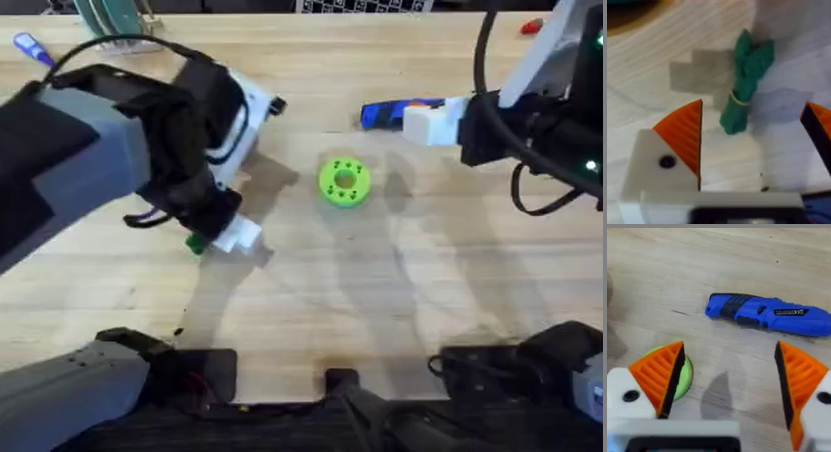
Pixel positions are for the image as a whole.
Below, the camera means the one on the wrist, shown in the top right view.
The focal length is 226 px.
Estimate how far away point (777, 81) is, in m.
0.213
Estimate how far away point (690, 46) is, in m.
0.210
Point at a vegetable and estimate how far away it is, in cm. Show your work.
Location: (744, 84)
Endpoints: (731, 134), (757, 44)
Size in the image = √((757 − 731)² + (134 − 44)²) = 94 px
Actual size ≈ 8.7 cm
Distance = focal length × actual size ÷ size in the image = 226 × 8.7 ÷ 94 = 20.9 cm
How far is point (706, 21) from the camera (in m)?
0.197
